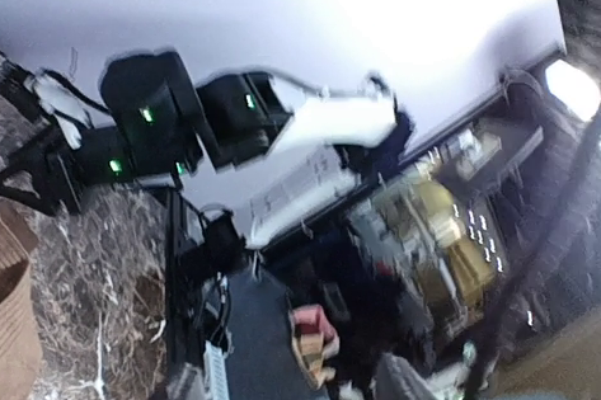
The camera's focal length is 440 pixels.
* **camera-to-tan sock at (1,357) distance (meters):** 0.312
* **gripper line to the tan sock at (1,357), vertical (wrist cam) (meters):** down: 0.215
* **sideways offset of the tan sock at (1,357) from fingertips (meters):** left: 0.257
